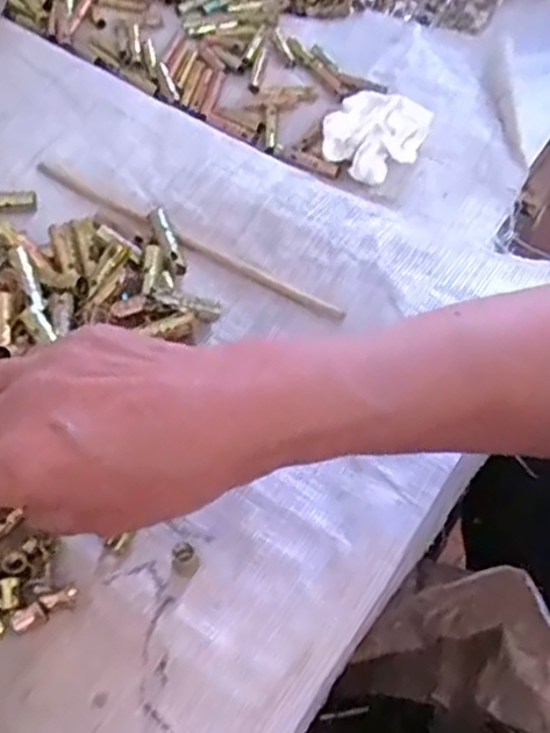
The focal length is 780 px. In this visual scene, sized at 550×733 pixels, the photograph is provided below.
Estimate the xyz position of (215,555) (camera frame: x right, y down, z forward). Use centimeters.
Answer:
(-2.5, 8.2, 34.4)

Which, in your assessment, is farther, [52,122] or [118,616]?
[52,122]

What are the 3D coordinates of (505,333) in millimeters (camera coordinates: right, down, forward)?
(82, -12, 274)

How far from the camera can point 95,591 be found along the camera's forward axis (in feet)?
1.100

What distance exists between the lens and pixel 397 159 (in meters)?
0.498

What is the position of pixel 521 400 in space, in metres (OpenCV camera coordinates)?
(0.086, 0.012, 0.270)

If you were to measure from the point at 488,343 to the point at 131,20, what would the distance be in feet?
1.447

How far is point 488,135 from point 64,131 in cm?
27.3

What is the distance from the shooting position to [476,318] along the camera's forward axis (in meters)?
0.281

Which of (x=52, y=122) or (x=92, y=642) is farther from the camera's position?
(x=52, y=122)

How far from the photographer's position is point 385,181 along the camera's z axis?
19.61 inches

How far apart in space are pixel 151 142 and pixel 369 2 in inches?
8.96

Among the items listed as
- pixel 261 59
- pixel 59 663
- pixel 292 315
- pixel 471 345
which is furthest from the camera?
pixel 261 59

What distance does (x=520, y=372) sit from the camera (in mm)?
268

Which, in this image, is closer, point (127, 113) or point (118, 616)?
point (118, 616)

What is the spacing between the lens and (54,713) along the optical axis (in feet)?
1.020

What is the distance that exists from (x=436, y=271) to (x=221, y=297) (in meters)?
0.120

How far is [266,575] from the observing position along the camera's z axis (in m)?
0.338

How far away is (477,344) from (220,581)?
0.498 ft

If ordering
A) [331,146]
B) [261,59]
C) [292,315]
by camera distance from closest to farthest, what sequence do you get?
[292,315] < [331,146] < [261,59]

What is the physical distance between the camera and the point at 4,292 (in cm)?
39.0

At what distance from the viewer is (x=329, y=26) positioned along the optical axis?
574mm

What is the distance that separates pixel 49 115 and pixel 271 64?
0.162m
